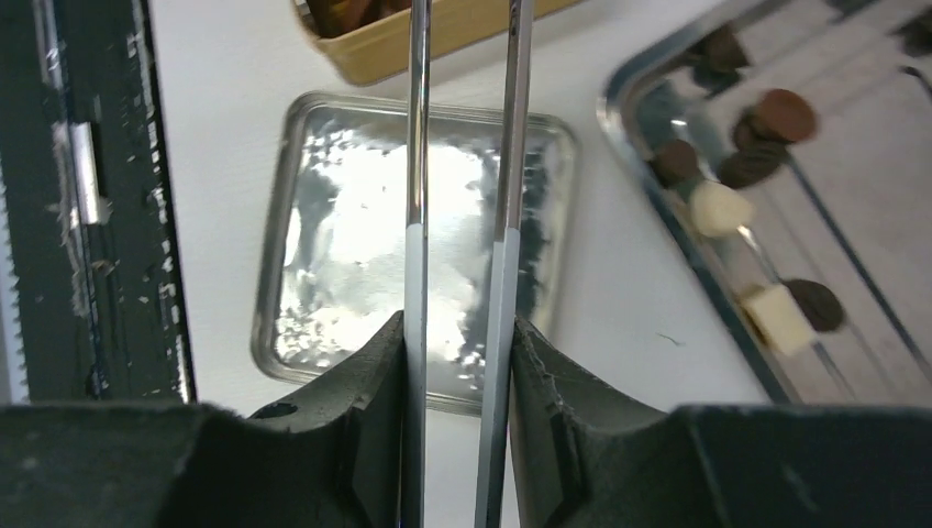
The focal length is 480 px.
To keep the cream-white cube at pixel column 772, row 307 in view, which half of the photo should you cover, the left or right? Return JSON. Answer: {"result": "left"}
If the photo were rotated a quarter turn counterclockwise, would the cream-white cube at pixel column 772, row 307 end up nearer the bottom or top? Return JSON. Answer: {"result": "top"}
